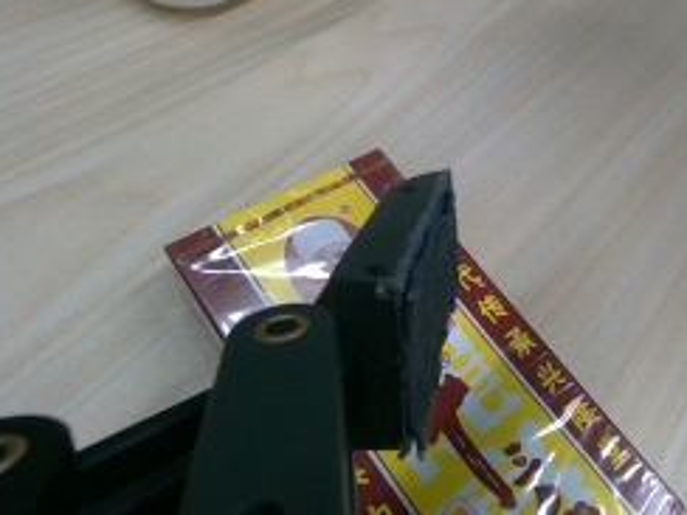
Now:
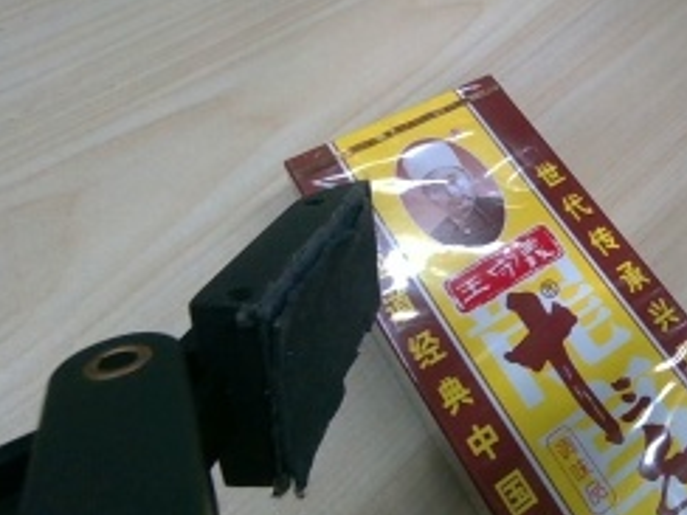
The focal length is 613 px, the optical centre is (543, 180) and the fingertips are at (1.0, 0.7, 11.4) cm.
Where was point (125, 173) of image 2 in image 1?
out of view
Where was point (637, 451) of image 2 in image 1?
[530, 513]
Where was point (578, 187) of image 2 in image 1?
[466, 256]
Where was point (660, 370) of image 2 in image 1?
[548, 431]
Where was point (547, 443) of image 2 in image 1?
out of view
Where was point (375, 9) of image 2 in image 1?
[262, 79]
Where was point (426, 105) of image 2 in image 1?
[316, 181]
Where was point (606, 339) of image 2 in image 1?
[497, 405]
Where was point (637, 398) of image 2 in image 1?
[528, 461]
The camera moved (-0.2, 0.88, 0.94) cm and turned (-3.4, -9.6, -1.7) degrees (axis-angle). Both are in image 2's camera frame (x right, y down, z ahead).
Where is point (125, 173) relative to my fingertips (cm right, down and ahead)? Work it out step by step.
In image 1: out of view, so can't triangulate
Depth ≈ 16.2 cm
Right of the camera ≈ -11.2 cm
Down from the camera ≈ -0.2 cm
From the fingertips = (right, down, depth) - fingertips = (-11.2, -0.2, 16.2) - (1.0, 0.7, 11.4) = (-12.2, -0.9, 4.8) cm
Between the fingers? no
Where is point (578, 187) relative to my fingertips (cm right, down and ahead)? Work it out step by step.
In image 1: (466, 256)
Lens distortion: small
Without the rotation = (466, 256) rotated by (3.4, 9.6, 1.7) degrees = (568, 218)
Shift in y = 218 - 187 = 31 px
Pixels from centre = 218 - 180 = 38 px
Depth = (focal length · move down - pixels from centre · move ahead) / shift = (613 · 0.88 - 38 · 0.94) / 31 = (539.44 - 35.72) / 31 = 503.72 / 31 = 16.2 cm
Right of the camera = (x - centre x) · depth / focal length = (578 - 543) · 16.2 / 613 = 0.9 cm
Down from the camera = (y - centre y) · depth / focal length = (187 - 180) · 16.2 / 613 = 0.2 cm
From the fingertips = (right, down, depth) - fingertips = (0.9, 0.2, 16.2) - (1.0, 0.7, 11.4) = (-0.1, -0.5, 4.8) cm
Between the fingers? no
